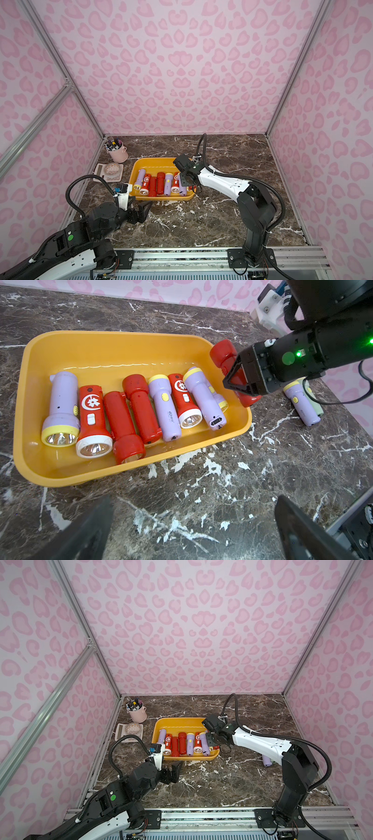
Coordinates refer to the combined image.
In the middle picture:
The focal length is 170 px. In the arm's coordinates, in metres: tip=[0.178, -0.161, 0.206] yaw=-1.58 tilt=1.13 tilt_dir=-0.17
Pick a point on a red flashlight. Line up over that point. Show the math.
Red flashlight: at (222, 355)
Where the gripper would land: (149, 526)
Error right in the picture ≈ 0.080 m
Error up in the picture ≈ 0.240 m
Picture right, in the arm's axes = (cos(yaw), sin(yaw)) = (cos(-1.58), sin(-1.58)) = (-0.009, -1.000)
Picture up, in the arm's axes = (-sin(yaw), cos(yaw)) = (1.000, -0.009)
Move = error right × picture right + error up × picture up = 0.080 × (-0.009, -1.000) + 0.240 × (1.000, -0.009) = (0.239, -0.082) m
Goal = tip + move = (0.178, -0.161) + (0.239, -0.082) = (0.417, -0.243) m
Length of the move = √(0.239² + (-0.082)²) = 0.253 m
Lined up already (within 0.02 m)? 0.253 ≥ 0.02, so no
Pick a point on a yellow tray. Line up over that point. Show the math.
Yellow tray: at (113, 335)
Where the gripper would land: (149, 526)
Error right in the picture ≈ -0.120 m
Error up in the picture ≈ 0.280 m
Picture right, in the arm's axes = (cos(yaw), sin(yaw)) = (cos(-1.58), sin(-1.58)) = (-0.009, -1.000)
Picture up, in the arm's axes = (-sin(yaw), cos(yaw)) = (1.000, -0.009)
Move = error right × picture right + error up × picture up = -0.120 × (-0.009, -1.000) + 0.280 × (1.000, -0.009) = (0.281, 0.117) m
Goal = tip + move = (0.178, -0.161) + (0.281, 0.117) = (0.459, -0.044) m
Length of the move = √(0.281² + 0.117²) = 0.304 m
Lined up already (within 0.02 m)? 0.304 ≥ 0.02, so no
